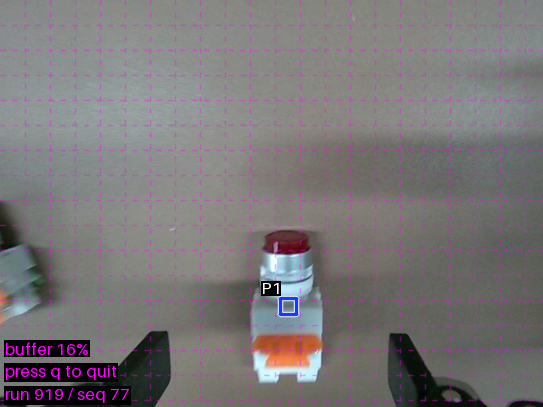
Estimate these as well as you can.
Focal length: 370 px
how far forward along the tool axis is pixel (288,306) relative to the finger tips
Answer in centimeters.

3 cm

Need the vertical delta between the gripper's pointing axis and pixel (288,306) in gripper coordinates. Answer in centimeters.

up by 1 cm

